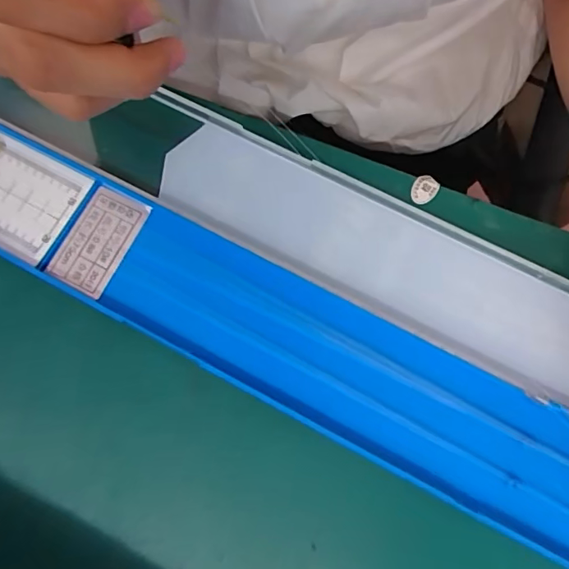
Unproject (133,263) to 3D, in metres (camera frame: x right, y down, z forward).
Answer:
(-0.073, -0.013, 0.242)

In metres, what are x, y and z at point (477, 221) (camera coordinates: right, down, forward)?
(0.095, -0.032, 0.232)

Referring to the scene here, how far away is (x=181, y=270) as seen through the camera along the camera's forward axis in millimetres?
241

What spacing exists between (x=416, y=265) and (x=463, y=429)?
0.246ft

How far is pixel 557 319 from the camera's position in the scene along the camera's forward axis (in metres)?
0.22

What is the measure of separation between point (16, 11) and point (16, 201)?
0.14 metres

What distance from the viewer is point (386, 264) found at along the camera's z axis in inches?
9.18

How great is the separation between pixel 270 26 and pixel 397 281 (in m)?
0.14

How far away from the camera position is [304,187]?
0.775 feet

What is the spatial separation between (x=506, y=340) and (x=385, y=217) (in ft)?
0.27

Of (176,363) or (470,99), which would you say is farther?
(176,363)

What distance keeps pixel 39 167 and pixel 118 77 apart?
0.396 feet

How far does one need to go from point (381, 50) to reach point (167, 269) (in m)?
0.21

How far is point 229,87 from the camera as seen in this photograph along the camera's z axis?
28.7cm

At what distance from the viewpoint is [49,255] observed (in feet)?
0.79

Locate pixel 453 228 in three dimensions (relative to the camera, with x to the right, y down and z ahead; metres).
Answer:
(0.083, -0.029, 0.231)

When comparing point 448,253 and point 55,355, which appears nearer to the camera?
point 448,253

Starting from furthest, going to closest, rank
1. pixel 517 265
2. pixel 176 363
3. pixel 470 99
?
pixel 176 363, pixel 470 99, pixel 517 265

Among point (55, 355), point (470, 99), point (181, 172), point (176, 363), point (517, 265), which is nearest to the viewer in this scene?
point (517, 265)

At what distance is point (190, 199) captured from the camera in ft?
0.80

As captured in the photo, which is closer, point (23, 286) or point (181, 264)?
point (181, 264)

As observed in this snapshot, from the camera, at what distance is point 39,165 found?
0.811 ft

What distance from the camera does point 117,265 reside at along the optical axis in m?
0.24
